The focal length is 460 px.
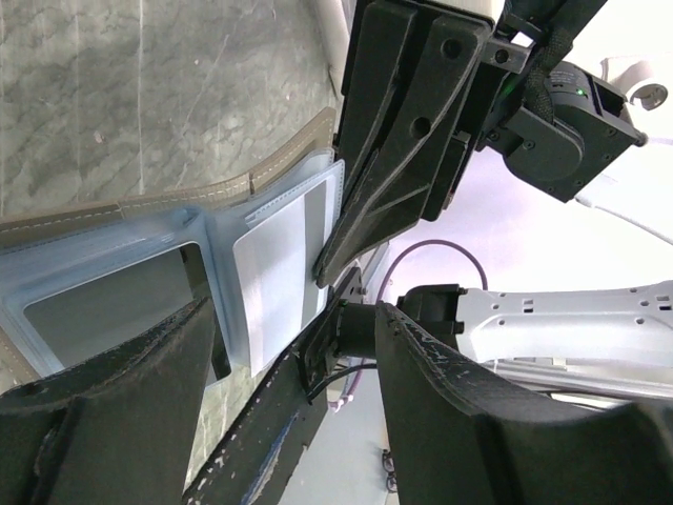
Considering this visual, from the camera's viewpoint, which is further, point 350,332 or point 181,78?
point 350,332

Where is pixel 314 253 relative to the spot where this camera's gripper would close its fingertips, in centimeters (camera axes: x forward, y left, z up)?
(4.5, -0.5, 1.8)

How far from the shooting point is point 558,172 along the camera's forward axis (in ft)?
0.93

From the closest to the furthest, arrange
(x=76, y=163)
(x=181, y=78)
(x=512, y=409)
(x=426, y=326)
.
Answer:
(x=512, y=409), (x=76, y=163), (x=181, y=78), (x=426, y=326)

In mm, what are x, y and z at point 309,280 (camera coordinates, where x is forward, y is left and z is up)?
(200, 12, -12)

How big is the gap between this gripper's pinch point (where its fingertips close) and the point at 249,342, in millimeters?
44

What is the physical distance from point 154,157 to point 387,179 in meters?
0.14

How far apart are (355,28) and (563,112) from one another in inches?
5.57

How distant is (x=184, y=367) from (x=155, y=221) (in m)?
0.06

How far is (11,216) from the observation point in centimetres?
17.4

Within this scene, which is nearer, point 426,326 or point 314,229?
point 314,229

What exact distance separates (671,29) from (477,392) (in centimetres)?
52.3

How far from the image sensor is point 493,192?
70.4cm

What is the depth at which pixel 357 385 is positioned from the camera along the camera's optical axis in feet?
2.05

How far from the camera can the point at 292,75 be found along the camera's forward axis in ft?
1.37

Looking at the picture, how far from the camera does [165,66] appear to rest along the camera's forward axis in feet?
0.84

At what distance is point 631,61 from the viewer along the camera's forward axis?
16.97 inches

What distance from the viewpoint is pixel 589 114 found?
0.27 metres

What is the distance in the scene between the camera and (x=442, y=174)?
235 millimetres

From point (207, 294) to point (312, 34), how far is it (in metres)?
0.38

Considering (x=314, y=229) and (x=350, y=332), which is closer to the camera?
(x=314, y=229)

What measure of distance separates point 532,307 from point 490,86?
283 millimetres

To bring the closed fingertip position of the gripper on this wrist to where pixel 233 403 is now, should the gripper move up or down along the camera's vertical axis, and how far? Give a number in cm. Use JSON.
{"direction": "down", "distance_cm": 9.7}

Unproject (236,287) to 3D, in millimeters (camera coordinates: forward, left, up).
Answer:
(163, 37, -13)

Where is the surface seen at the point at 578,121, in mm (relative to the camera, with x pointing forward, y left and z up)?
(274, -142, 77)

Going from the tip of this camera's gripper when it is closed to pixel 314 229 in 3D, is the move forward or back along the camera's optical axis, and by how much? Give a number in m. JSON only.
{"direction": "forward", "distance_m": 0.037}

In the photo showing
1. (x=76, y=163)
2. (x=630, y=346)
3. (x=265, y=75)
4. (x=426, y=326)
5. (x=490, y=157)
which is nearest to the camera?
(x=76, y=163)
